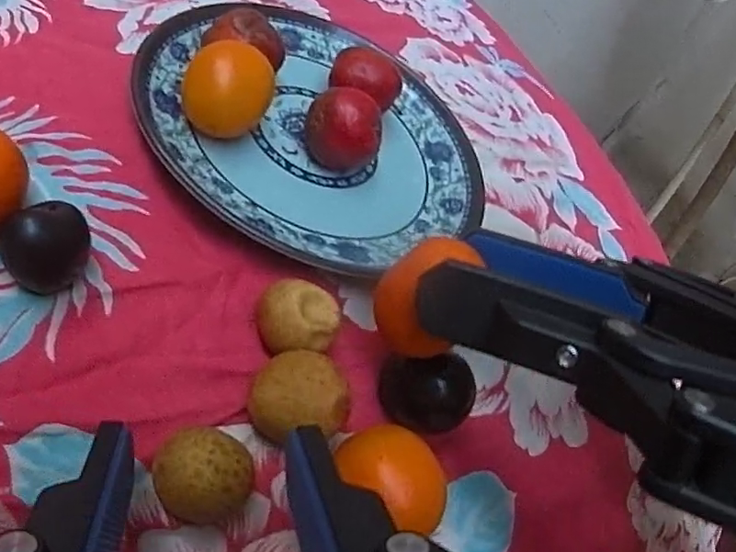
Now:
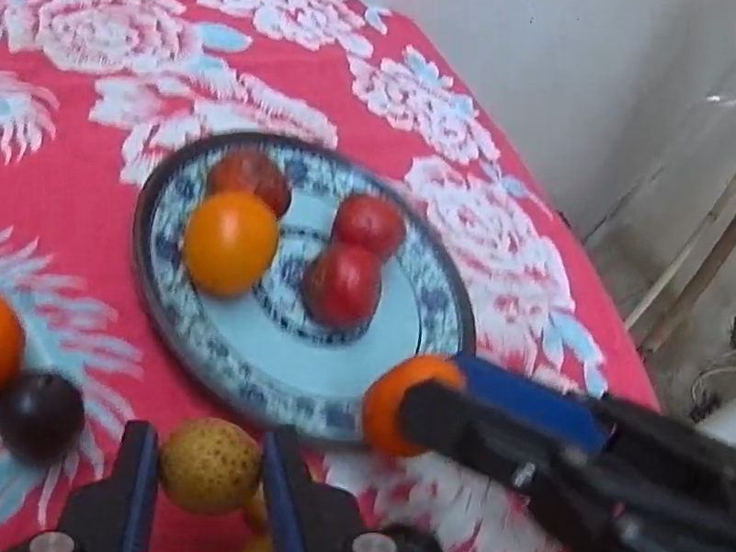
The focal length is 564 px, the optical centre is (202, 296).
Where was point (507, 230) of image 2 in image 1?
[508, 103]
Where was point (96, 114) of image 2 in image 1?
[90, 2]
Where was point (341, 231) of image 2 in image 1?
[337, 79]
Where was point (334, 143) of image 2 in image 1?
[327, 20]
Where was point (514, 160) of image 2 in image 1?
[510, 46]
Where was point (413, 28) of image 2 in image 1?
out of view
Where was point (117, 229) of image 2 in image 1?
[116, 92]
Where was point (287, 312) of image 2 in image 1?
[289, 157]
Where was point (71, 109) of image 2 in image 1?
[65, 0]
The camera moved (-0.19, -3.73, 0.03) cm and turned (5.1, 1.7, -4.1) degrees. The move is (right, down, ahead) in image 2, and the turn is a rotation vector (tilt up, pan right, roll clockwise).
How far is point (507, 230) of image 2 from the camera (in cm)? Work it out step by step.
Same point in image 1: (508, 103)
Lens distortion: too large to triangulate
Depth: about 31.0 cm
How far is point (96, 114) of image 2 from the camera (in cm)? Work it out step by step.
Same point in image 1: (90, 2)
Lens distortion: too large to triangulate
Depth: about 24.3 cm
